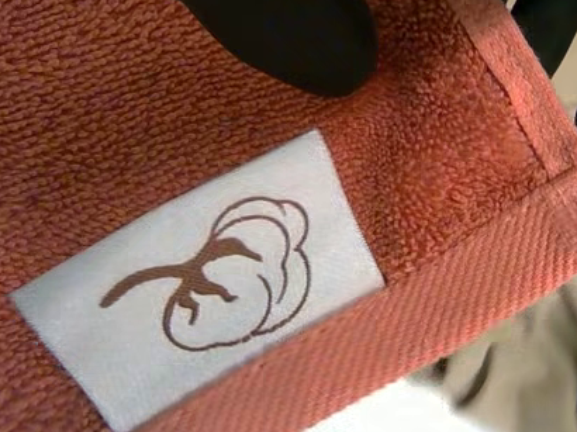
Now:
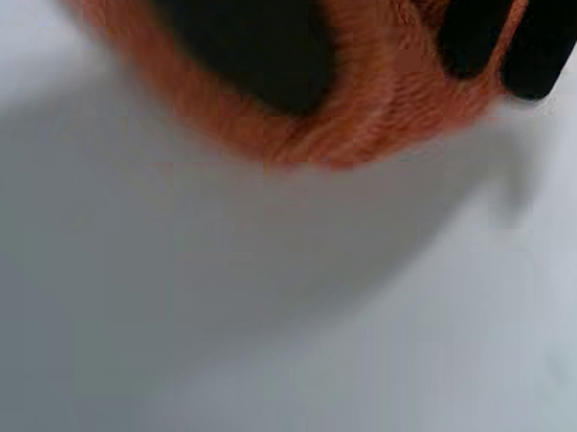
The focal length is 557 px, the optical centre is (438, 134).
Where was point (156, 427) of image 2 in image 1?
out of view
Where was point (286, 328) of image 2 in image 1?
out of view
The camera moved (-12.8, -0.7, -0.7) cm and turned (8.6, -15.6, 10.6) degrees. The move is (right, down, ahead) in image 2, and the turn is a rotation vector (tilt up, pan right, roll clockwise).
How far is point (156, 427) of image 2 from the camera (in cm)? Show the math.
In image 1: out of view, so can't triangulate
Estimated depth ≈ 9.1 cm
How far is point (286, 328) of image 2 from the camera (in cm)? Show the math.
In image 1: out of view, so can't triangulate
Estimated depth ≈ 11.2 cm
